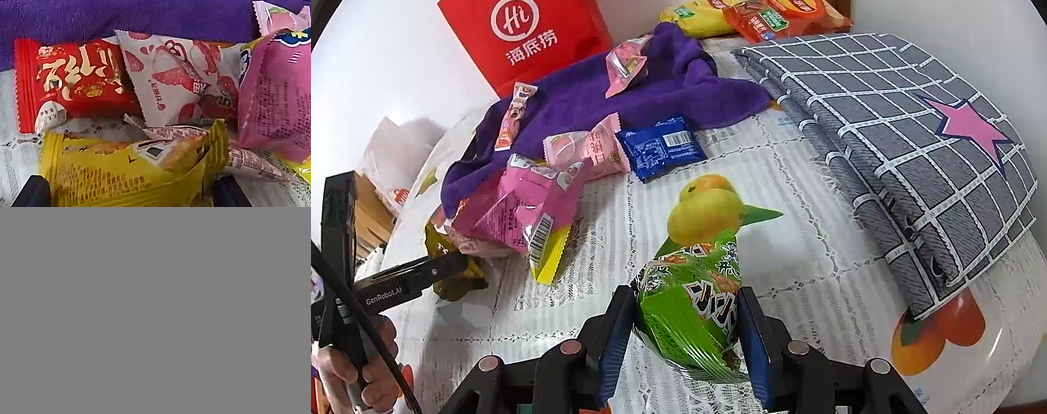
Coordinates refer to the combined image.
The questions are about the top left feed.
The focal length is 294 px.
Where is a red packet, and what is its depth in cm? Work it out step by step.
Position in the image: (75, 84)
Opposite edges: (16, 87), (127, 78)
Apparent span = sqrt((127 - 16)^2 + (87 - 78)^2) = 111 px
True span ≈ 5.6 cm
Depth = focal length * true span / apparent span = 294 * 5.6 / 111 = 14.8 cm
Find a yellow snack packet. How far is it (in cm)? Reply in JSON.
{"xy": [128, 194], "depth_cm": 9.9}
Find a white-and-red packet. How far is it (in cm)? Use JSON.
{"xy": [180, 75], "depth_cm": 15.1}
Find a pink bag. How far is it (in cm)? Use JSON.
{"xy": [294, 98], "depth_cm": 12.8}
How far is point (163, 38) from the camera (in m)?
0.169
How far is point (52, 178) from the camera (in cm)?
11.0
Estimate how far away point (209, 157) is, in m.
0.102
